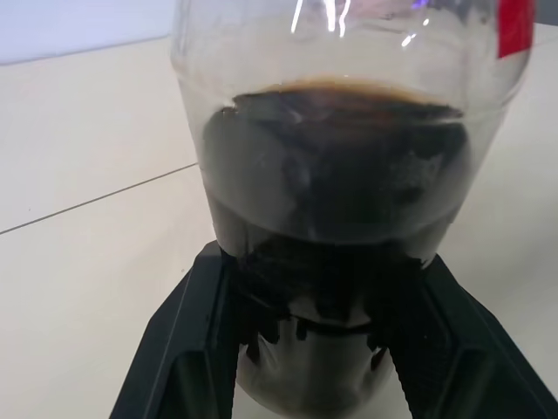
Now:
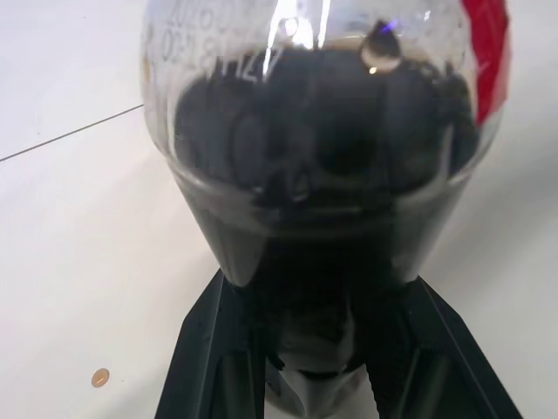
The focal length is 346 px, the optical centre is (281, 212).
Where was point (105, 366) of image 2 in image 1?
out of view
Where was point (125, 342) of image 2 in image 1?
out of view
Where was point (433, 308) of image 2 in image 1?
on the gripper
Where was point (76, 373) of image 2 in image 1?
out of view
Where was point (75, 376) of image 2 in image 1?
out of view
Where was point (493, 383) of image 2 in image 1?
on the gripper
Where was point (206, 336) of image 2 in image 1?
on the gripper
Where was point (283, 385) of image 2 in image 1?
on the gripper
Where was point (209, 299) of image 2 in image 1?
on the gripper
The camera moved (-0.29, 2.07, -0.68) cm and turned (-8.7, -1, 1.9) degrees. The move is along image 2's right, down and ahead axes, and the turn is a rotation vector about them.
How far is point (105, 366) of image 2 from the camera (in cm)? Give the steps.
Match in image 1: out of view, so can't triangulate
Estimated depth ≈ 13.4 cm
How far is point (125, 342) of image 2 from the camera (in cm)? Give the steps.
Match in image 1: out of view, so can't triangulate
Estimated depth ≈ 13.9 cm
